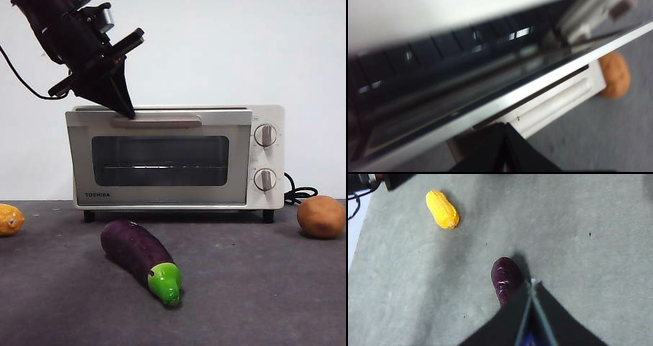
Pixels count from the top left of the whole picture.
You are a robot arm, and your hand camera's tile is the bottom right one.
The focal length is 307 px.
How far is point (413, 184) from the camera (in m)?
0.811
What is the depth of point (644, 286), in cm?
38.2
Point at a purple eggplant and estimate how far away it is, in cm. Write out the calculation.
Location: (506, 279)
Opposite edges: (493, 284), (522, 274)
Size in the image = √((522 − 493)² + (284 − 274)²) = 31 px
True size ≈ 5.0 cm
Depth = focal length × true size / size in the image = 307 × 5.0 / 31 = 49.5 cm
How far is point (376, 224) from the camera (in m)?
0.876
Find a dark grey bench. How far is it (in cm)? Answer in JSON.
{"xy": [605, 258], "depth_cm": 42.4}
